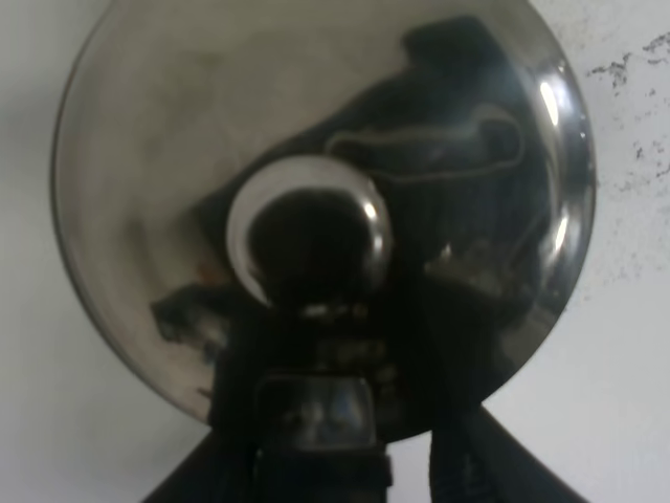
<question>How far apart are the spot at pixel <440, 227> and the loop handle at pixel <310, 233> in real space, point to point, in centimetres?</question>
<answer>2.3</answer>
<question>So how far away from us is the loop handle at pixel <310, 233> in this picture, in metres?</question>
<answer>0.098</answer>
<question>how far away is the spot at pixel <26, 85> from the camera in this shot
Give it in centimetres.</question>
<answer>16.1</answer>
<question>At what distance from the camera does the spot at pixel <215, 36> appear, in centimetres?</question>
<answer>10.5</answer>
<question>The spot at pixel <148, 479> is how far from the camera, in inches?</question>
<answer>6.9</answer>
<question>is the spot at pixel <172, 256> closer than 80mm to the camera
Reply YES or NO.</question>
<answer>NO</answer>
